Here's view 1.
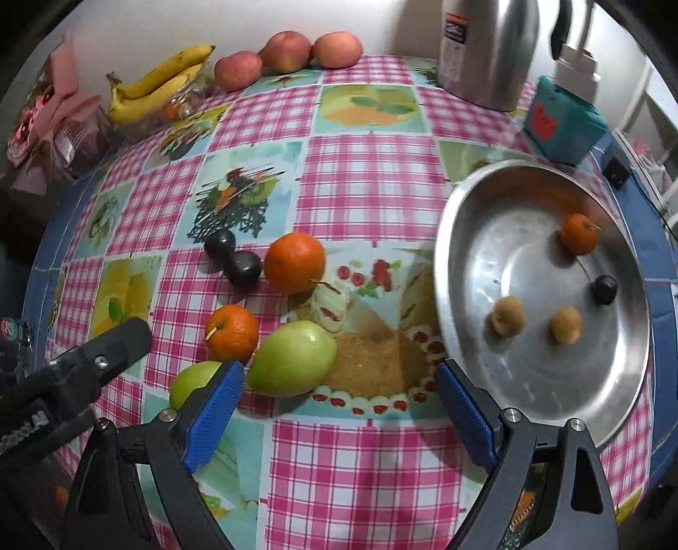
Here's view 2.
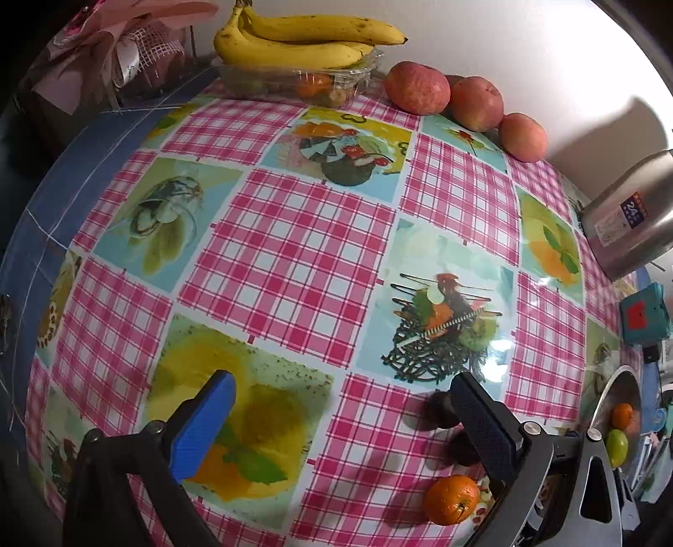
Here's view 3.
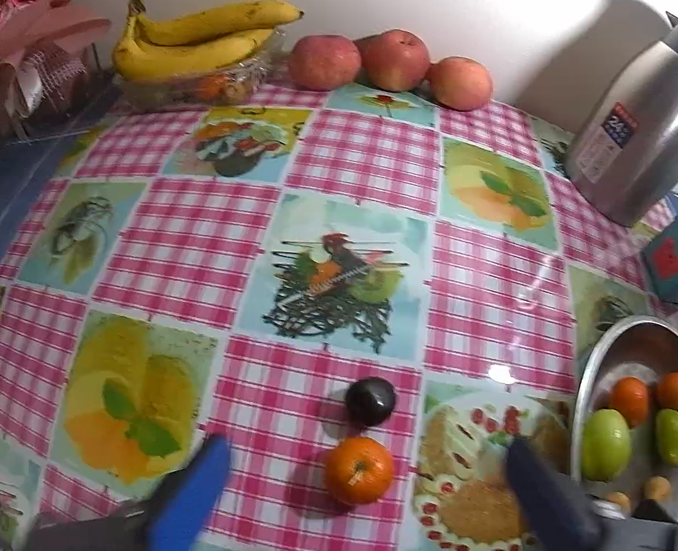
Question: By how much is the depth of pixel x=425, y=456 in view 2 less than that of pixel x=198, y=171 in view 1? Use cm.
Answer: 9.2

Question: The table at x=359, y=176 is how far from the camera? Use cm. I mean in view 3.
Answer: 28.0

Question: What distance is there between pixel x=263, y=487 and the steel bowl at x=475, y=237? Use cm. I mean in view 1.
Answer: 22.6

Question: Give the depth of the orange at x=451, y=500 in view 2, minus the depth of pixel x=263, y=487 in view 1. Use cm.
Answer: -2.1

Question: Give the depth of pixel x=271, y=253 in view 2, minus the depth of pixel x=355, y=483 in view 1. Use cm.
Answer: 4.0

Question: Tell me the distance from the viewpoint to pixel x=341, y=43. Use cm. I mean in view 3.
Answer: 31.9

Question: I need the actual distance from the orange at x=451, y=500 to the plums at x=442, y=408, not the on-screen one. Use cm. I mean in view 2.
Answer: 6.1

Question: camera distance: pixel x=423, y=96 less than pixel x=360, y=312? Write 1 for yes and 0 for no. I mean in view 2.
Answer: 0

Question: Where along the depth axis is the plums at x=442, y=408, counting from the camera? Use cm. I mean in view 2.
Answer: 13.4

